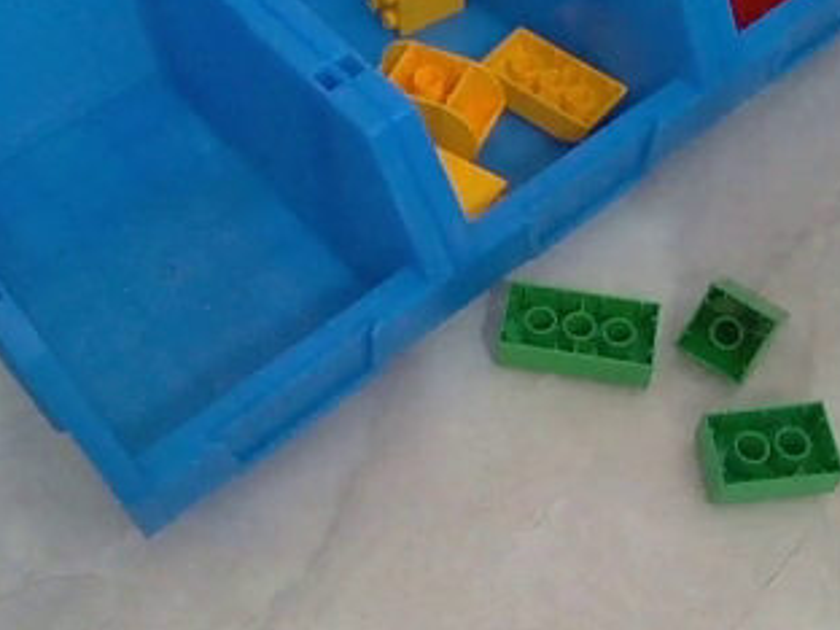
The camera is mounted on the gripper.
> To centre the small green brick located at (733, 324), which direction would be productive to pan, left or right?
right
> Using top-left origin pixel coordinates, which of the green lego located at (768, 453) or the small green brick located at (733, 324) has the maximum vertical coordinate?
the green lego
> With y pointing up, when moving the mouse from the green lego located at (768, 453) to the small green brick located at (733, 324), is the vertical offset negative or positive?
positive
